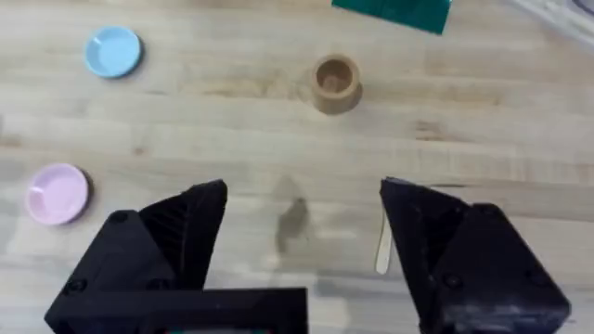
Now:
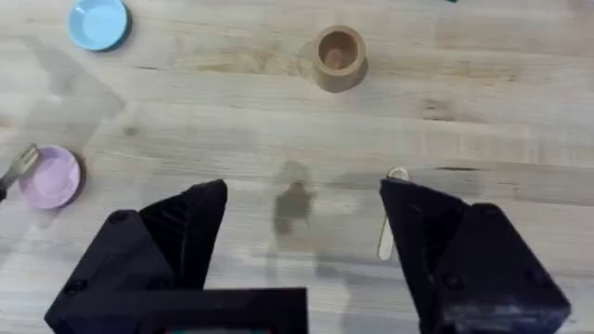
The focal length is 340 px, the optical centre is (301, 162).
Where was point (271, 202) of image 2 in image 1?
[273, 218]
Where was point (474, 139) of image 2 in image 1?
[464, 158]
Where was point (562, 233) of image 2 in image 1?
[553, 247]
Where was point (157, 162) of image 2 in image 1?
[163, 181]
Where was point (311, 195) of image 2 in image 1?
[312, 211]
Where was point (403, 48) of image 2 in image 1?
[394, 75]
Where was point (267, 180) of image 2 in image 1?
[269, 197]
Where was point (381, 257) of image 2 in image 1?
[379, 271]
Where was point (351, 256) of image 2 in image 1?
[349, 271]
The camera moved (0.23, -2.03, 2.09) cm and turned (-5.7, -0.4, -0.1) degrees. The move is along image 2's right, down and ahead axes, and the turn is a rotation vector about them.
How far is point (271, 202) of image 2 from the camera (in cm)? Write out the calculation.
In image 1: (273, 218)
Lens distortion: small
Without the rotation = (273, 218) rotated by (5.7, 0.4, 0.1) degrees = (276, 184)
Disparity in y = 184 - 202 = -18 px
Pixels from centre = 184 - 162 = 22 px
Depth = (focal length * move down - pixels from centre * move ahead) / disparity = (340 * (-2.03) - 22 * 2.09) / (-18) = (-690.2 - 45.98) / (-18) = -736.18 / (-18) = 40.9 cm
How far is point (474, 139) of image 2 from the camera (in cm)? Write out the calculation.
In image 1: (464, 158)
Lens distortion: small
Without the rotation = (464, 158) rotated by (5.7, 0.4, 0.1) degrees = (468, 124)
Disparity in y = 124 - 139 = -15 px
Pixels from centre = 124 - 162 = -38 px
Depth = (focal length * move down - pixels from centre * move ahead) / disparity = (340 * (-2.03) - (-38) * 2.09) / (-15) = (-690.2 - (-79.42)) / (-15) = -610.78 / (-15) = 40.7 cm
